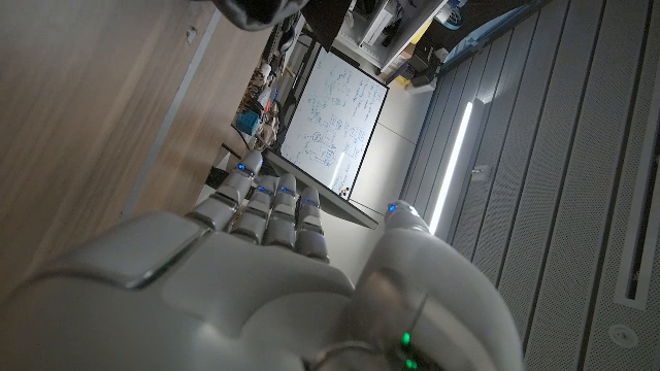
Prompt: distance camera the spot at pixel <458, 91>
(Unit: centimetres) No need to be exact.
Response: 232 cm

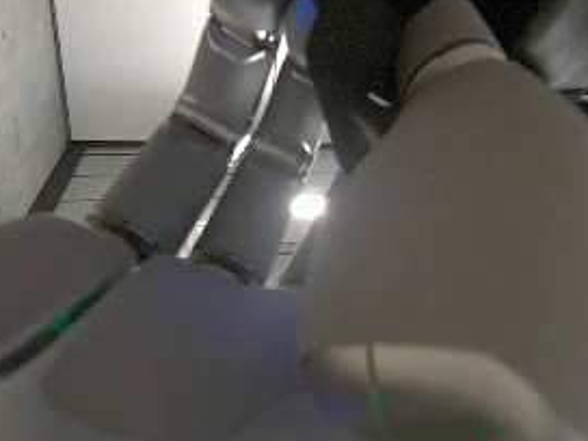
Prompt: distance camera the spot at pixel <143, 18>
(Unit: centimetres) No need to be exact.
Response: 220 cm

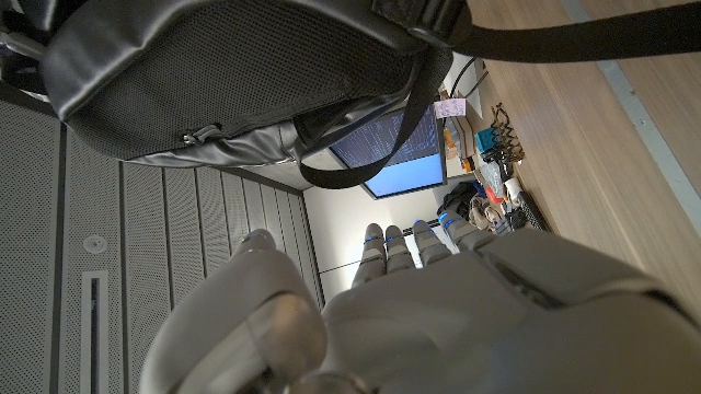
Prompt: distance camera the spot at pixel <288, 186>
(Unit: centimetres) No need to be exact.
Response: 263 cm

